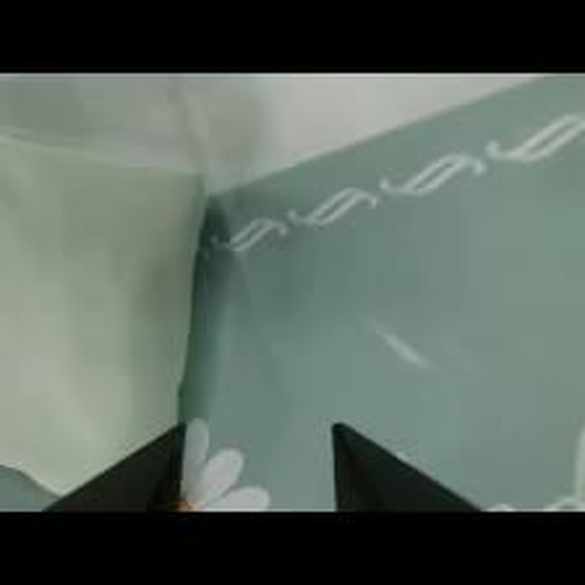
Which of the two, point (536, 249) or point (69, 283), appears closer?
point (536, 249)

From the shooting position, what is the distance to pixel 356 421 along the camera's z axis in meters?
0.231

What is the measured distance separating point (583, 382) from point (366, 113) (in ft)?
0.370

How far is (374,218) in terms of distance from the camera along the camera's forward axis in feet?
0.690

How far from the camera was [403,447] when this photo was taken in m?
0.225

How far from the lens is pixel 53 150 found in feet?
0.864

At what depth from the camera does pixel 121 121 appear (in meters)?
0.251

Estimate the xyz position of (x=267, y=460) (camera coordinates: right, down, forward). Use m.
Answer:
(0.006, 0.058, 0.255)

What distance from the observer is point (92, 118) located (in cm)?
25.7

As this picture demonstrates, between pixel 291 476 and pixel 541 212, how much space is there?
0.457ft

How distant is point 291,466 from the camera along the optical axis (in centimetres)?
25.0

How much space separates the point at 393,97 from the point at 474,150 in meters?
0.033

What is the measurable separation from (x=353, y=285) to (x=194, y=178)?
7.7 centimetres

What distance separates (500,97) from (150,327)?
157 mm

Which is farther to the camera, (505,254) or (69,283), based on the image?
(69,283)

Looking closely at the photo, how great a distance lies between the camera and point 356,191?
0.212 m

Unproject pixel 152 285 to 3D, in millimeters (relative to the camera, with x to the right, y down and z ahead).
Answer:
(-43, -16, 252)

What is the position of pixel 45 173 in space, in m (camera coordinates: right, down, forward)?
(-0.091, -0.066, 0.263)

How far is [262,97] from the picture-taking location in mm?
222
